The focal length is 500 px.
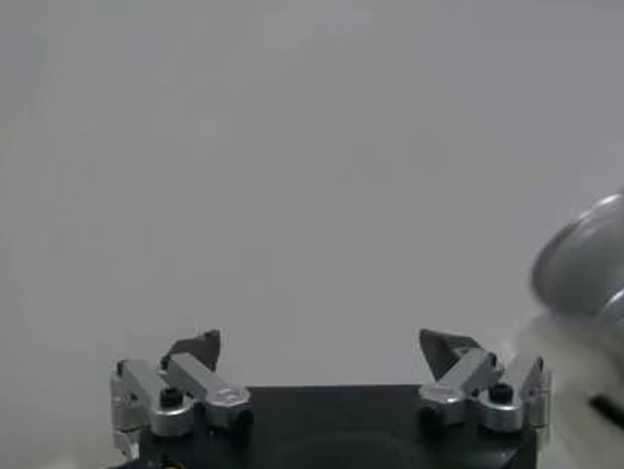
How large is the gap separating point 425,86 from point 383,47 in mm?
72

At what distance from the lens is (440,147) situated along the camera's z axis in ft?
2.08

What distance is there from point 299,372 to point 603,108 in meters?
0.52

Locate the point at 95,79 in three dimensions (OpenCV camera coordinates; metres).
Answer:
(-0.281, -0.201, 0.627)

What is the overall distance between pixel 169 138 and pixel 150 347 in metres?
0.28

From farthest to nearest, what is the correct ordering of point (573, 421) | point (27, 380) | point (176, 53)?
1. point (27, 380)
2. point (176, 53)
3. point (573, 421)

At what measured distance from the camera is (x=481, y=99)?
0.62 m

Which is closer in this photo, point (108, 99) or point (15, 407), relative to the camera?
point (108, 99)

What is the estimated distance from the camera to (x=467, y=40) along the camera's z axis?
2.013 feet

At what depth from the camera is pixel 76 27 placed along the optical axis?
61.7 centimetres

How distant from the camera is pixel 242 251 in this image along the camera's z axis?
0.66 m

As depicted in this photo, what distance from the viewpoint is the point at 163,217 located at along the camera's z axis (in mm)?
653

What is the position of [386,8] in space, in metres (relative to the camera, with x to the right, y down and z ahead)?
(0.091, -0.280, 0.610)

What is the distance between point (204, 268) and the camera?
66.2cm

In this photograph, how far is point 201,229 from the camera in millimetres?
655

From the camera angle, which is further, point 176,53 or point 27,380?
point 27,380

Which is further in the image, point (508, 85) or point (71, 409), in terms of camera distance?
point (71, 409)

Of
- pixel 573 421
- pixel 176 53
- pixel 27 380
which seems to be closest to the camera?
pixel 573 421

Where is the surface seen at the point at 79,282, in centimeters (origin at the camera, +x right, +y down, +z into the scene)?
(-31.8, 6.5, 66.6)

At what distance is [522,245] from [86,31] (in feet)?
2.05

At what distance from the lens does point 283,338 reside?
2.217 ft

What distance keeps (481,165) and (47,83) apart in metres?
0.57

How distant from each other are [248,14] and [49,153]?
1.049 feet
